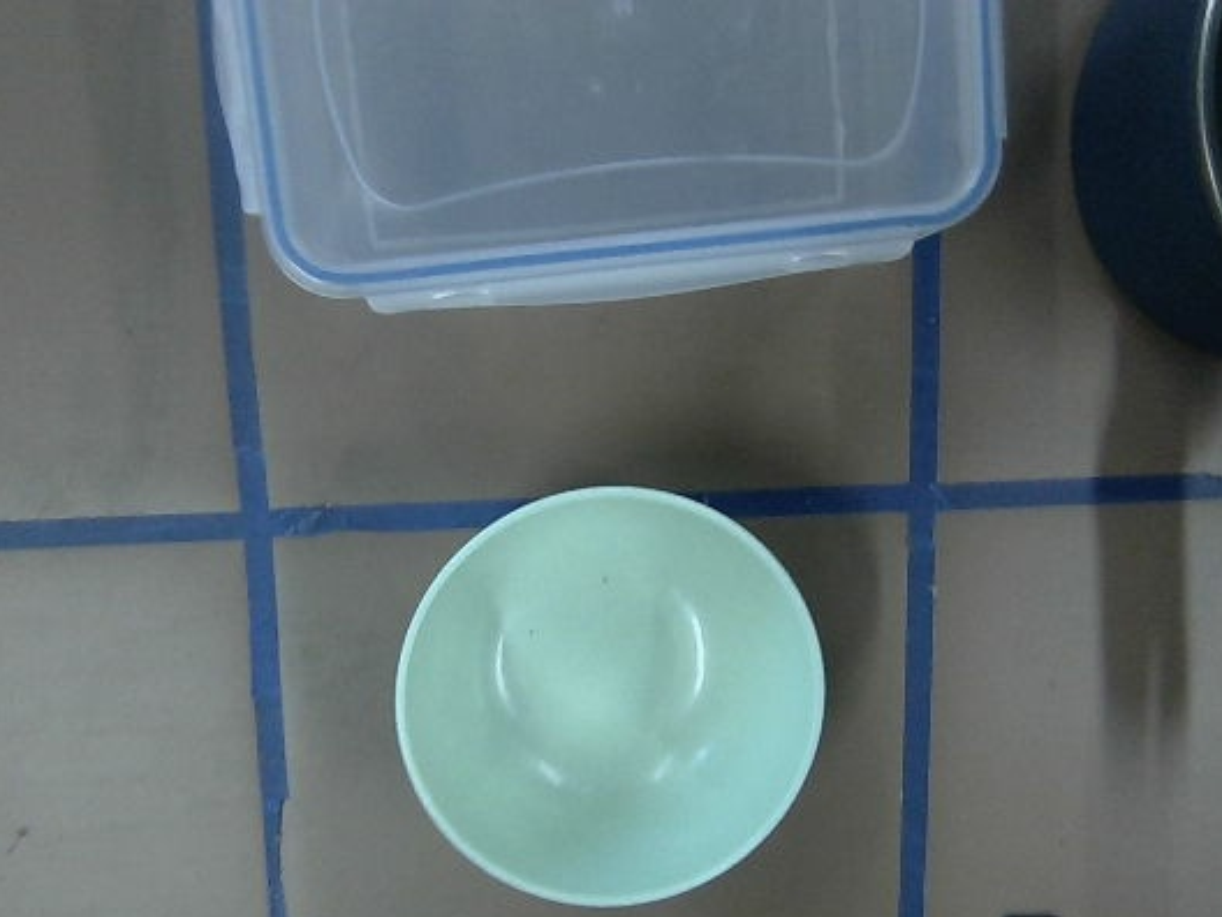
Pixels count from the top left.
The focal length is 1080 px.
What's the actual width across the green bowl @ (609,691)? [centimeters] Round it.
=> roughly 13 centimeters
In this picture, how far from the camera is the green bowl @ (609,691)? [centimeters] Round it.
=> Around 39 centimeters.
